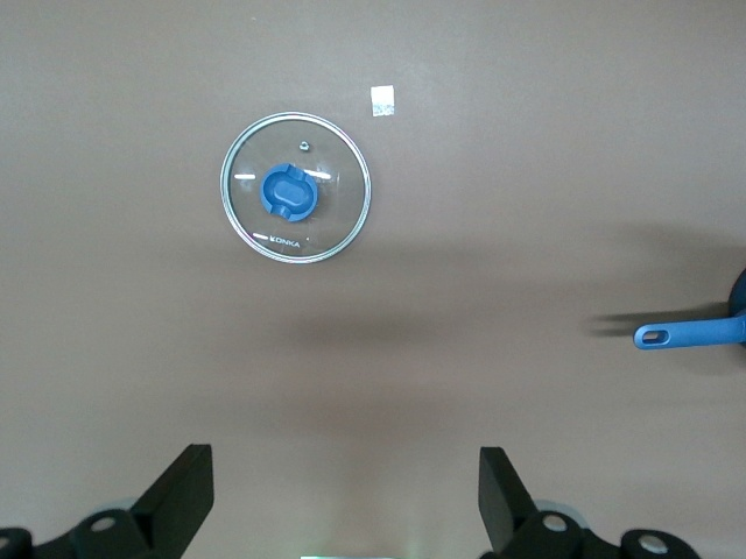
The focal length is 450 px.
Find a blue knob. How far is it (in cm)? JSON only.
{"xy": [288, 191], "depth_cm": 48.0}
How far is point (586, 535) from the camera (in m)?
0.10
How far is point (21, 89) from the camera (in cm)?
49.0
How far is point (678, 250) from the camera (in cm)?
55.7
